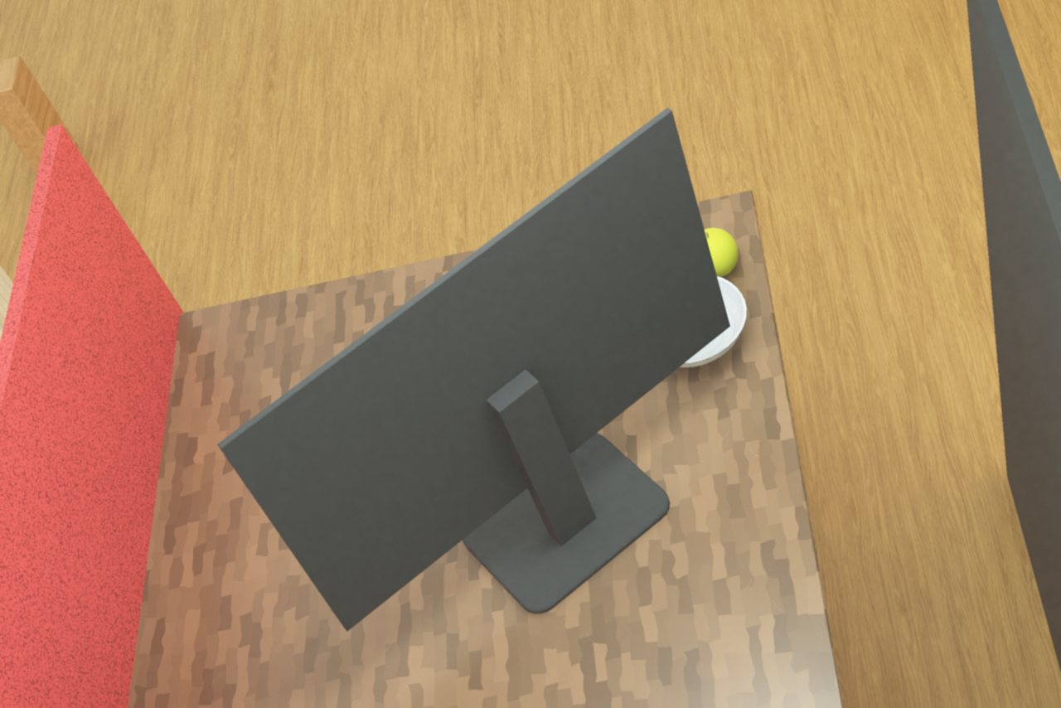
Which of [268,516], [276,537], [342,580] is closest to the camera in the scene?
[268,516]

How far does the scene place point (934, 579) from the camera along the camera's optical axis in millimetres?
2752

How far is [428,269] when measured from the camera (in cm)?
235.0

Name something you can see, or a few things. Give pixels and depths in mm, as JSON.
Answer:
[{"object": "monitor", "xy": [499, 397], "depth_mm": 1797}]

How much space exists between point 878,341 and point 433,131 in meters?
1.215

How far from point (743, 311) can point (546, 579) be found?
428 millimetres

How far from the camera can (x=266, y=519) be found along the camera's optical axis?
7.031ft

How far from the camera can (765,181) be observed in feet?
11.226

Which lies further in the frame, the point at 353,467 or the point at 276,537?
the point at 276,537

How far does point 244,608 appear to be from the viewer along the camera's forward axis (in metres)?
2.063

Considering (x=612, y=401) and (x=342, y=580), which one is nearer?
(x=342, y=580)

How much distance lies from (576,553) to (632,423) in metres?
0.200

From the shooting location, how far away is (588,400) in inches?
75.23

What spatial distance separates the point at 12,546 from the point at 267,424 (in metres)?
0.393

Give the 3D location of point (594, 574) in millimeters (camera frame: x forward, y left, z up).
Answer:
(1957, -75, -258)

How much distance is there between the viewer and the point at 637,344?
1.910 metres

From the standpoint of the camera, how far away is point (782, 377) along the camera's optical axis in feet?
6.783

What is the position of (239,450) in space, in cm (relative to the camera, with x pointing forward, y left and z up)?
(162.2, 28.2, -9.4)
